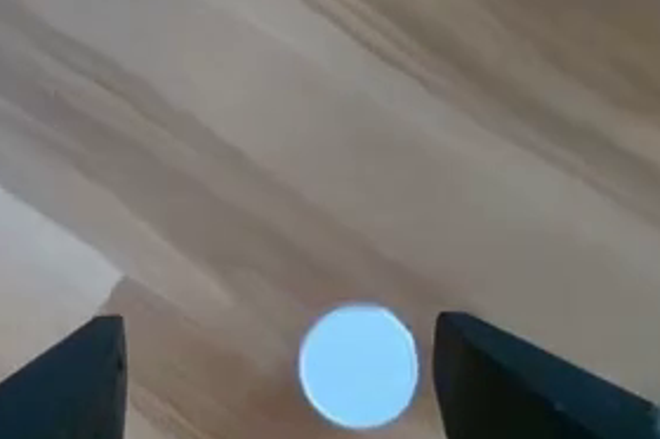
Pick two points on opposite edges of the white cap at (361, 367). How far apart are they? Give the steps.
Real span ≈ 2.5 cm
Endpoints: (300, 367), (418, 367)
Apparent span = 418 - 300 = 118 px
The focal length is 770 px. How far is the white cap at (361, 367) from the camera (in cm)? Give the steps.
Distance from the camera = focal length · real span / apparent span = 770 · 2.5 / 118 = 16.3 cm
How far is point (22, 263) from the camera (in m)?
0.245
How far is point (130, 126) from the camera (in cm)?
24.8
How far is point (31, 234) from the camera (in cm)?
24.6
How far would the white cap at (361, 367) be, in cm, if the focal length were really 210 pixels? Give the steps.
Distance from the camera = focal length · real span / apparent span = 210 · 2.5 / 118 = 4.4 cm
